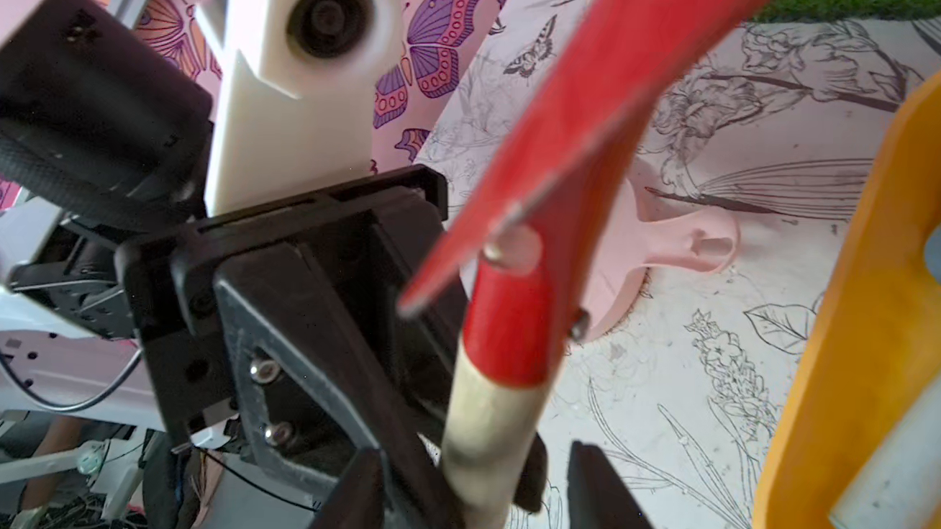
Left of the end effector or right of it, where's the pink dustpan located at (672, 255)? right
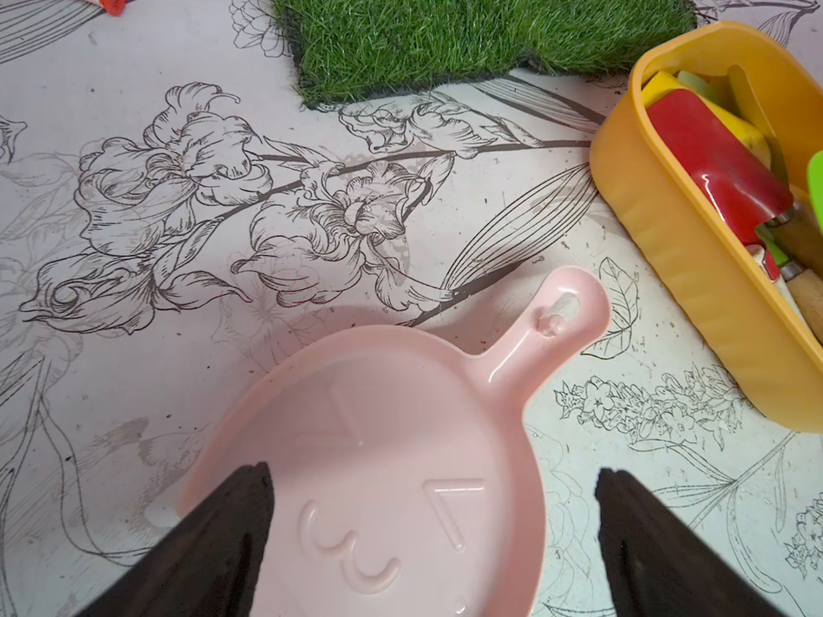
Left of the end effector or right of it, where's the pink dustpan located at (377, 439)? left
